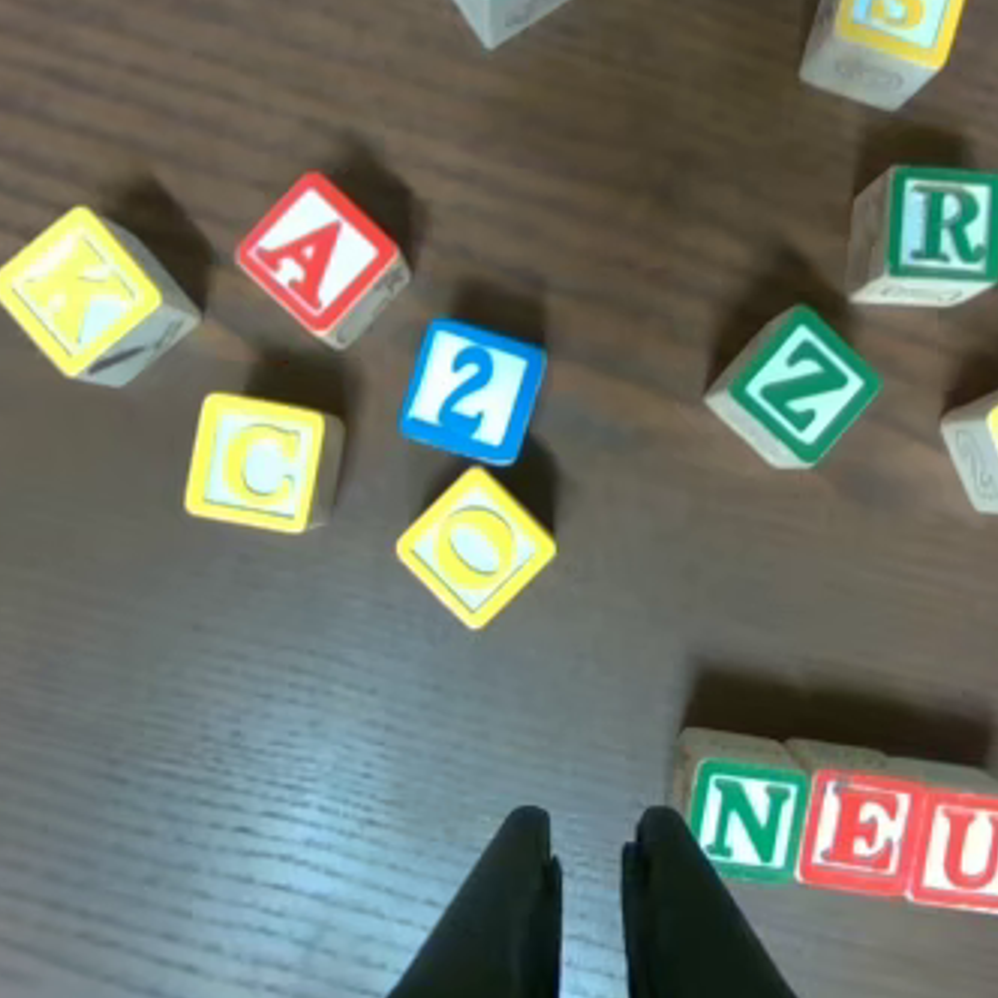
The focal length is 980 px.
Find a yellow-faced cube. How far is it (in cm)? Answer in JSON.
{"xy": [473, 548], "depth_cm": 24.0}
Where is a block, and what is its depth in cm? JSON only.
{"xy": [85, 290], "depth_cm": 23.1}
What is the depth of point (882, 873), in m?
0.251
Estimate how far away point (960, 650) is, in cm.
28.1
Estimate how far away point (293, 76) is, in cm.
26.1
